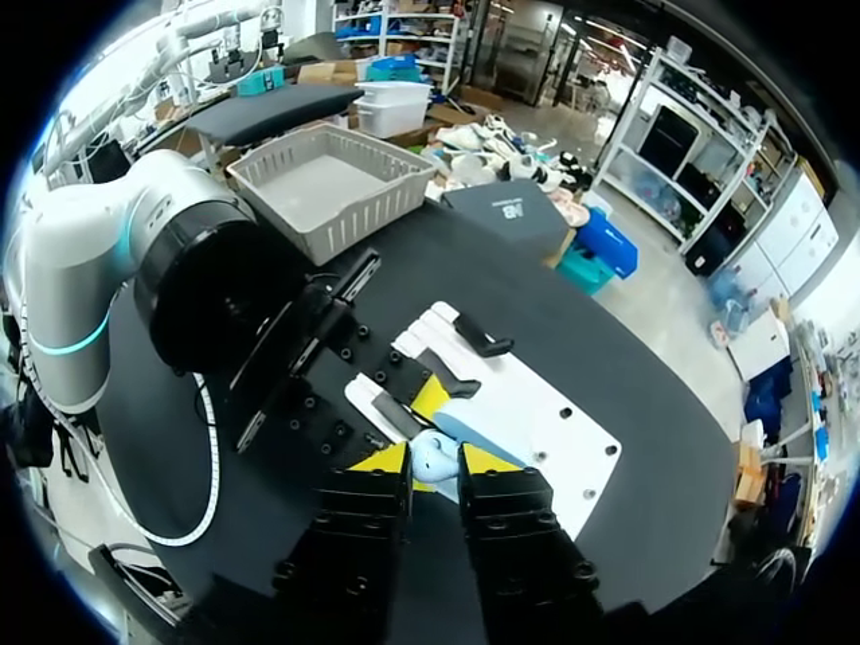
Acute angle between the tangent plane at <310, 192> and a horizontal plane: 1°
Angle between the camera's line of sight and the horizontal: 58°
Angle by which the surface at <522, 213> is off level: 12°
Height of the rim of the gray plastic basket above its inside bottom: 8 cm
